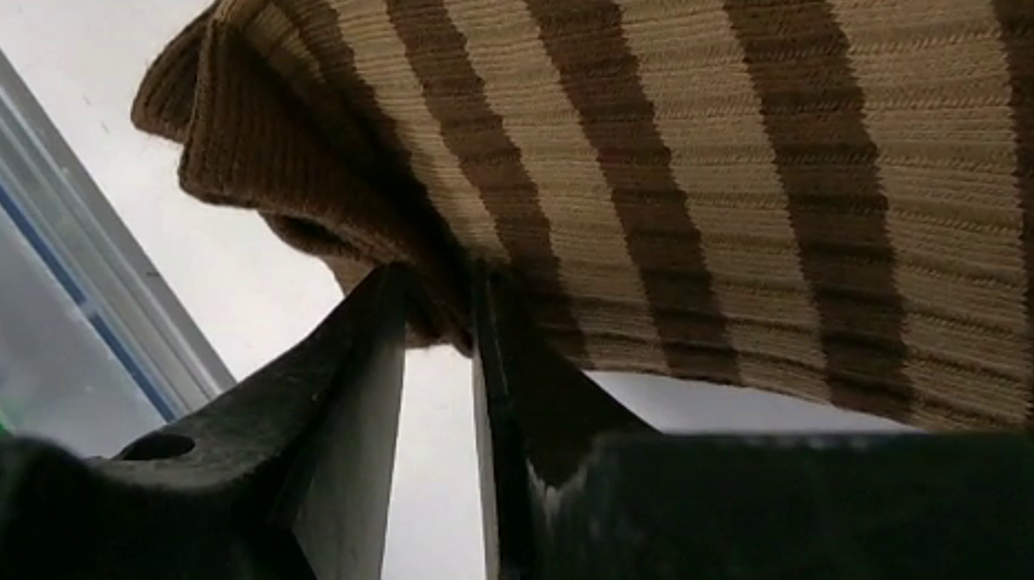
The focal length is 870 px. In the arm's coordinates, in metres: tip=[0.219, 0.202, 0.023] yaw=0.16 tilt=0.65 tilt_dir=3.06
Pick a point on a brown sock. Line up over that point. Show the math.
Brown sock: pixel (782, 80)
Spot straight below the gripper: (436, 285)
Gap right in the picture ≈ 0.045 m
Gap up in the picture ≈ 0.060 m
Picture right, in the arm's axes = (cos(yaw), sin(yaw)) = (cos(0.16), sin(0.16)) = (0.987, 0.159)
Picture up, in the arm's axes = (-sin(yaw), cos(yaw)) = (-0.159, 0.987)
Move = gap right × picture right + gap up × picture up = 0.045 × (0.987, 0.159) + 0.060 × (-0.159, 0.987) = (0.035, 0.066) m
New position = tip + move = (0.219, 0.202) + (0.035, 0.066) = (0.254, 0.268) m
Length of the move = √(0.035² + 0.066²) = 0.075 m
Lined up already (within 0.02 m)? 0.075 ≥ 0.02, so no
